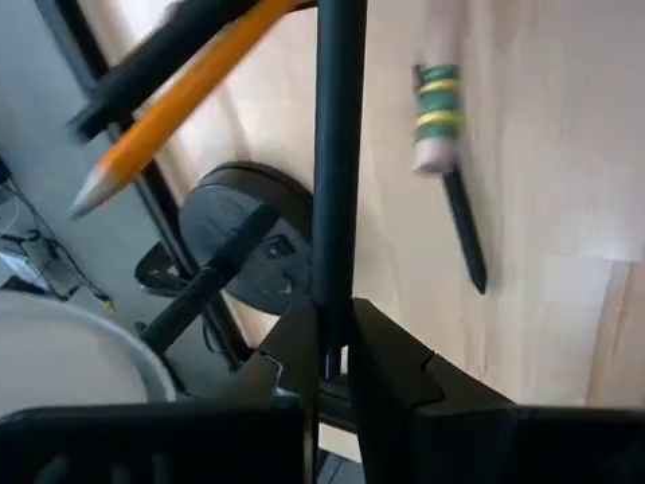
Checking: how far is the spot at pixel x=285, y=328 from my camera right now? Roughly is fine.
About 8 centimetres.
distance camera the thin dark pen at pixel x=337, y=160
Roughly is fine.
About 9 centimetres.
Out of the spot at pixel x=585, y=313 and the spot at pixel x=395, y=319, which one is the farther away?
The spot at pixel x=395, y=319.
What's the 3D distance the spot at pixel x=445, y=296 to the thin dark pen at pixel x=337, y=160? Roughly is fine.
About 23 centimetres.
